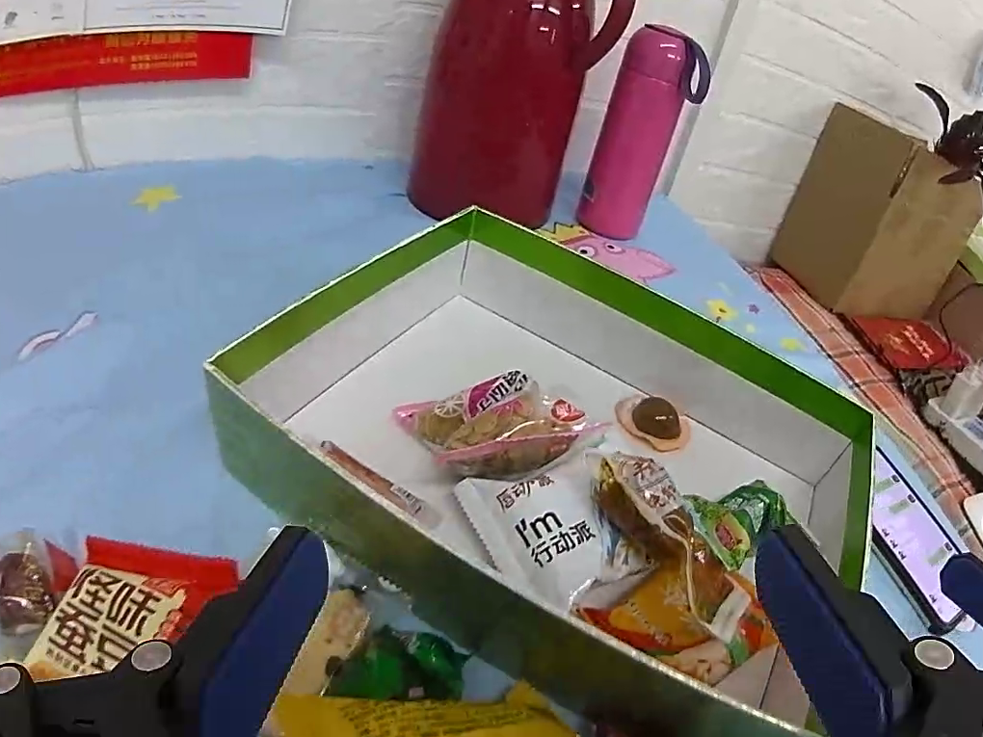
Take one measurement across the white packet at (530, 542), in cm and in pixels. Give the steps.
Real span ~ 5.0 cm
Endpoints: (486, 548), (602, 534)
Span in pixels = sqrt((602 - 486)**2 + (548 - 534)**2) = 117 px
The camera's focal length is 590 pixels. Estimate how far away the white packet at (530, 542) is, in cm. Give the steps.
Depth = focal length * real span / span in pixels = 590 * 5.0 / 117 = 25.2 cm
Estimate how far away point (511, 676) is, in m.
0.22
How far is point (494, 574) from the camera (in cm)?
18.1
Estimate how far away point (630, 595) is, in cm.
23.5
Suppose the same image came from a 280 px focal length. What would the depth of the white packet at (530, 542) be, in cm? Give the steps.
Depth = focal length * real span / span in pixels = 280 * 5.0 / 117 = 12.0 cm
